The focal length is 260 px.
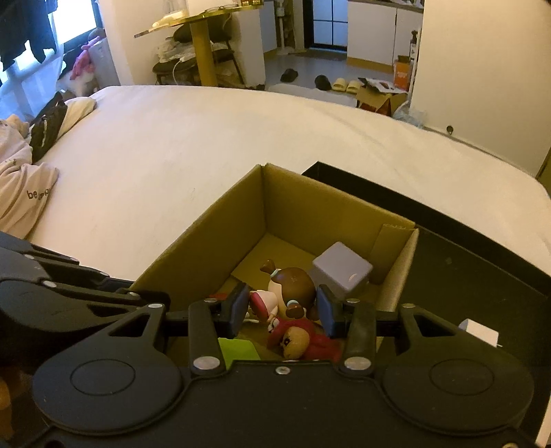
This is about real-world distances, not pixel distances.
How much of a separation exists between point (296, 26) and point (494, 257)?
3304 millimetres

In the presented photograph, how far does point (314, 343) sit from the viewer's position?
190 mm

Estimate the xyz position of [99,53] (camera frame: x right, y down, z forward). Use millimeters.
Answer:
(-1562, -1483, 1382)

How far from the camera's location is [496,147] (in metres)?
1.033

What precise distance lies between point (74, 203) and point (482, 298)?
0.690 m

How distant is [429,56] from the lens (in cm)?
94.0

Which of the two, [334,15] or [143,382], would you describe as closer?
[143,382]

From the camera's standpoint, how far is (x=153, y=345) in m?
0.060

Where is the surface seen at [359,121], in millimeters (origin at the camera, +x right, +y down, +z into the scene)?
(159, -221, 490)

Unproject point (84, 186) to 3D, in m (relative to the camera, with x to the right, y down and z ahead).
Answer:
(-0.421, -0.086, 0.423)

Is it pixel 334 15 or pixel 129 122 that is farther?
pixel 334 15

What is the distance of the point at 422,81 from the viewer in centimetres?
106.7

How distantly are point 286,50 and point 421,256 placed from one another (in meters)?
3.145

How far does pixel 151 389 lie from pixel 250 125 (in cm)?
51.8

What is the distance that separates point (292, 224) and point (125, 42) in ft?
5.786

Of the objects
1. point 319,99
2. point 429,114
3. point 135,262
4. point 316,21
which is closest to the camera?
point 135,262

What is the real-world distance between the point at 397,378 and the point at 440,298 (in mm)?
248

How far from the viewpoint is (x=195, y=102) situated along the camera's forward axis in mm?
620

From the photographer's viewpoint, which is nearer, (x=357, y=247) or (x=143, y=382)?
(x=143, y=382)

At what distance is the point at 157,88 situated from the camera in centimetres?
78.7

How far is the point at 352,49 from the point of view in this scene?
2068mm

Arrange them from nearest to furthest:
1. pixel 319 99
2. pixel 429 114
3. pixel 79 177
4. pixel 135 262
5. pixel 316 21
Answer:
pixel 135 262 < pixel 79 177 < pixel 429 114 < pixel 319 99 < pixel 316 21

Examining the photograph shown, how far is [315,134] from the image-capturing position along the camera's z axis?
1.514 feet
